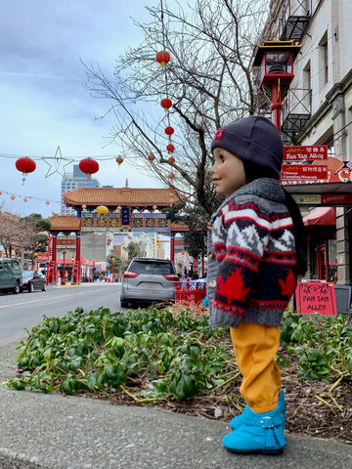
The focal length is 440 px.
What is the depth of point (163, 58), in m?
6.98
